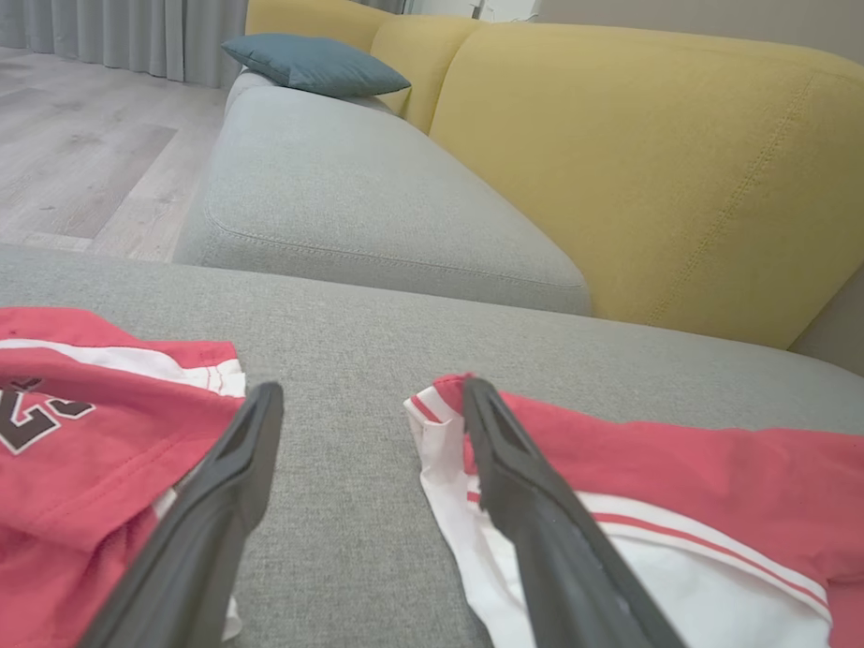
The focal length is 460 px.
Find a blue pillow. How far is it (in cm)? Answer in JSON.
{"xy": [314, 65], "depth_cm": 138.8}
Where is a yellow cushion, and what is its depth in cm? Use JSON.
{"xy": [709, 158], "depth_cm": 54.2}
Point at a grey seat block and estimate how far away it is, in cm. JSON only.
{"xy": [338, 200], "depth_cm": 57.6}
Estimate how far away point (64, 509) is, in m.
0.136
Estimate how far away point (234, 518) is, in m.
0.074
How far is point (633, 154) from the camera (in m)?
0.654
